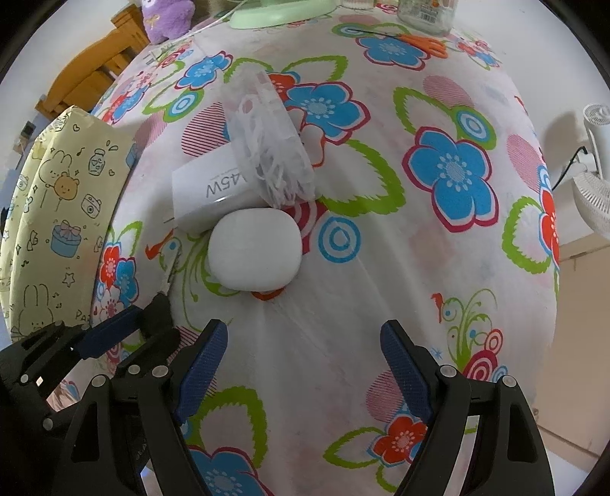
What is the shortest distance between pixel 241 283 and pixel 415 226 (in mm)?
107

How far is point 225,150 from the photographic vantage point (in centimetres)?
13.0

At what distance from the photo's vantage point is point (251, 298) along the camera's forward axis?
0.448 ft

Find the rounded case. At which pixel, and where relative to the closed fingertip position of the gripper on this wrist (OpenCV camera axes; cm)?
(255, 248), offset (-2.6, -4.3, -0.6)

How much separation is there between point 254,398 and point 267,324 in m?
0.050

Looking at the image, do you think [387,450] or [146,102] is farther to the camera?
[146,102]

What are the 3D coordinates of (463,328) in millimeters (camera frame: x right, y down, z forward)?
(99, 41, 116)

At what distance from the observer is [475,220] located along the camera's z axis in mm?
126

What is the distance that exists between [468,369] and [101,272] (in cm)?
30.6

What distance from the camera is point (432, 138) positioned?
0.458ft

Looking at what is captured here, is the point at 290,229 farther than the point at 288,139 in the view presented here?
Yes

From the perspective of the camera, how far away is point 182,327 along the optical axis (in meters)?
0.140

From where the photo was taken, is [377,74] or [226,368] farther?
[377,74]

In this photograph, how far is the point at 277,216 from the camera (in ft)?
0.412

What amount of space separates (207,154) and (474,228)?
0.182 m

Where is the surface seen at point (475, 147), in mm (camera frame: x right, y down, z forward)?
(138, -92, 134)

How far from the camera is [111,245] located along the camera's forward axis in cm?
16.3

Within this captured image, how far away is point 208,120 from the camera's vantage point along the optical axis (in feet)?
0.560
